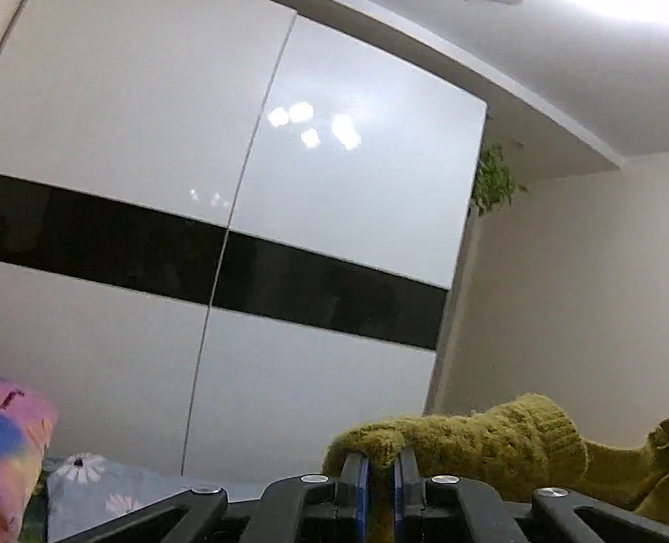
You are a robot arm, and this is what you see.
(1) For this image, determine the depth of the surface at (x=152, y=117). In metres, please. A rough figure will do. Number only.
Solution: 1.7
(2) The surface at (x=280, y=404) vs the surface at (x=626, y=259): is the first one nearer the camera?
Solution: yep
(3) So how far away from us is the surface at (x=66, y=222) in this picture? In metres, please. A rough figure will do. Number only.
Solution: 1.6
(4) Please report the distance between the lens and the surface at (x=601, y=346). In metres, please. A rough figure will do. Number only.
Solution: 2.6
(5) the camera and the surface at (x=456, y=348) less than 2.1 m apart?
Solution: nope
